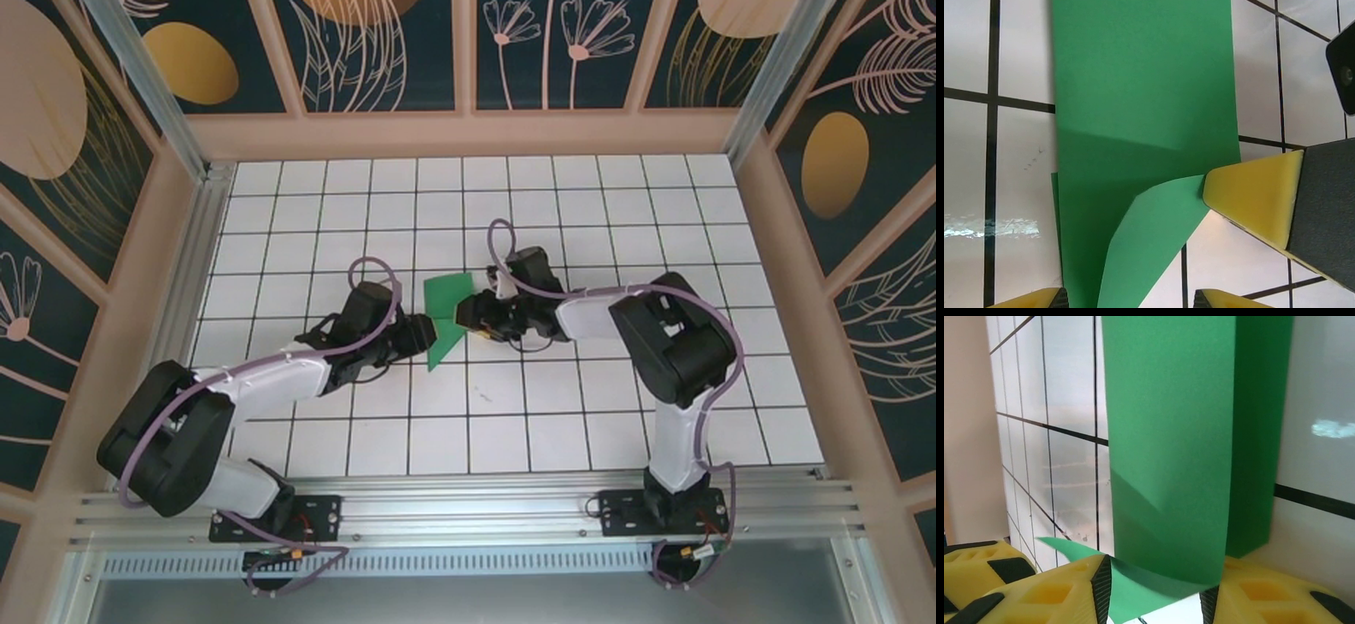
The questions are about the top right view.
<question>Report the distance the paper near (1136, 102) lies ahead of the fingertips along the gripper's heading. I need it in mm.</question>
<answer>103</answer>
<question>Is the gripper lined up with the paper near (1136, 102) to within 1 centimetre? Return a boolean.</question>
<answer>False</answer>
